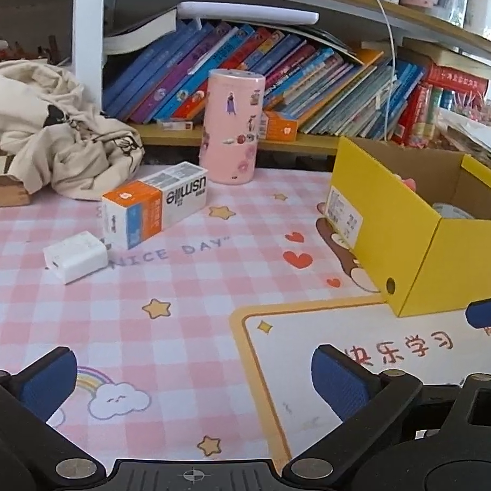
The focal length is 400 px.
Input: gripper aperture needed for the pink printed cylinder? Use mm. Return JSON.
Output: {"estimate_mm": 81}
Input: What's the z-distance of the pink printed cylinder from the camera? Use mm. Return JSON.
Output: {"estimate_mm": 521}
